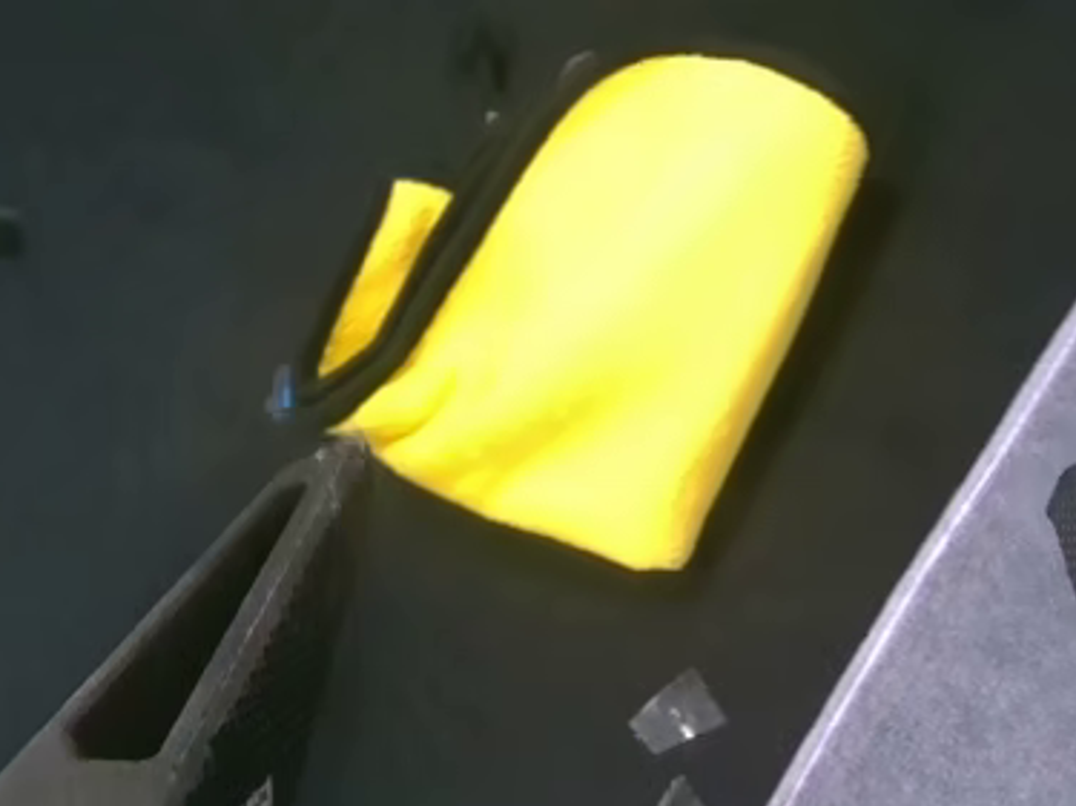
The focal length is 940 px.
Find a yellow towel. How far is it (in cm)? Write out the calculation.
Location: (615, 316)
Endpoints: (500, 521), (729, 62)
Size in pixels = √((729 − 500)² + (521 − 62)²) = 513 px
Actual size ≈ 15.7 cm
Distance from the camera = focal length × actual size / size in pixels = 940 × 15.7 / 513 = 28.8 cm
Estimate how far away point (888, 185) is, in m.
0.315
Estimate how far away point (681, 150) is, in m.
0.281
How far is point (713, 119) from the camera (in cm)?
28.1
